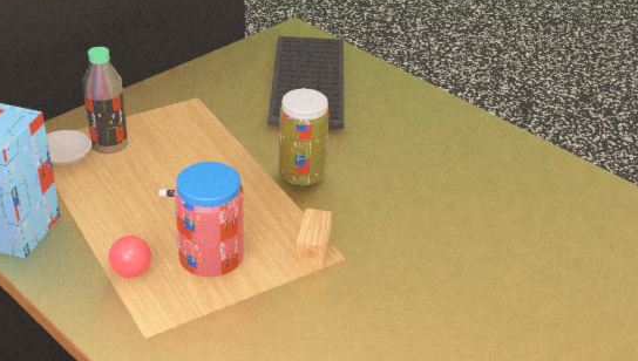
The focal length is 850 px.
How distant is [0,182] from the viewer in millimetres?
1083

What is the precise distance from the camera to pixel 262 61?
1.618m

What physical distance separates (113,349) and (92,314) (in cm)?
6.8

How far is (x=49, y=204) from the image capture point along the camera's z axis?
119.3cm

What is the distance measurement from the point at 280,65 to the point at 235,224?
21.57 inches

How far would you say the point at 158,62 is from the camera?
1.784 m

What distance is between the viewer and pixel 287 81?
1537 mm

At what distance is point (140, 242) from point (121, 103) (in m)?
0.296

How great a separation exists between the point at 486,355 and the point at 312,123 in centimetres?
41.6

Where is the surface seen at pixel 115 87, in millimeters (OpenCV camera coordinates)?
(-310, -142, 1294)

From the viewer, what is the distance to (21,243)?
1142 millimetres

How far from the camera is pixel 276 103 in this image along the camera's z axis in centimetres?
147.0

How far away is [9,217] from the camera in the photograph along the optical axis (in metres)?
1.118

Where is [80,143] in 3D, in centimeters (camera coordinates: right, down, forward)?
(-38.1, -5.9, 135.9)

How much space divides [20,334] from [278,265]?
932mm

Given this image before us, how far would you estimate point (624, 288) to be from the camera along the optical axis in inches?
46.00

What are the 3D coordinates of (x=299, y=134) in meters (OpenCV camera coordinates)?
(-0.029, -0.068, 1.252)

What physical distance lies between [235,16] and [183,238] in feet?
2.929
